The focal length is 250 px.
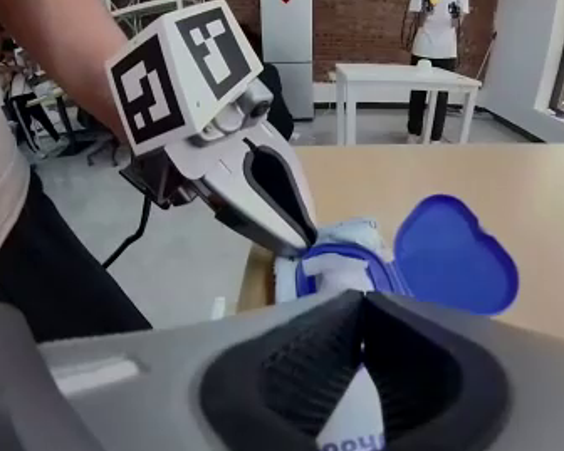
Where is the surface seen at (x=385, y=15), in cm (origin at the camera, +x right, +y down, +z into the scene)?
(117.0, -268.6, 234.8)

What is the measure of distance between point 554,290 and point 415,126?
7.627 ft

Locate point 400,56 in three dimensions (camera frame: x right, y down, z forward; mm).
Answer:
(1505, -2299, 2665)

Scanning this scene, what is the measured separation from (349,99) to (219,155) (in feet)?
4.246

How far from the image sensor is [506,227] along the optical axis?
0.243 metres

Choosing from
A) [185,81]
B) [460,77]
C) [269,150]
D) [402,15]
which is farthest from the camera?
[402,15]

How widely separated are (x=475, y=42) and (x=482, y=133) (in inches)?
60.94

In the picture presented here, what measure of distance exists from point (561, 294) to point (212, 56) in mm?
377

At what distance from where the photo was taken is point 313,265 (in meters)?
0.215

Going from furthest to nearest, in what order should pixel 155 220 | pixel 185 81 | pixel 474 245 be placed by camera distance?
pixel 155 220
pixel 474 245
pixel 185 81

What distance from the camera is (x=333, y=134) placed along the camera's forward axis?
254.3 cm

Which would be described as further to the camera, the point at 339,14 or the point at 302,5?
the point at 339,14

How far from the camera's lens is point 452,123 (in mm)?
2479

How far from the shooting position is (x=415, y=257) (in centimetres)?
18.7

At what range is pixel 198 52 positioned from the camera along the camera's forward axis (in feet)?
0.439

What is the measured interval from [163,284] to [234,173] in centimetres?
137.6

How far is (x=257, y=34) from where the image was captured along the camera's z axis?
109.98 inches

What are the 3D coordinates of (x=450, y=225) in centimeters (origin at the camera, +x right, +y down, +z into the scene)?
(13.9, 0.5, 18.3)

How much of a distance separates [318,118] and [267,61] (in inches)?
36.92

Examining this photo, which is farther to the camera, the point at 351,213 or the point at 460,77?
the point at 460,77

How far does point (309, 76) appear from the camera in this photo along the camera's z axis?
2554 millimetres

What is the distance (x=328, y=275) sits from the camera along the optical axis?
20.2 centimetres
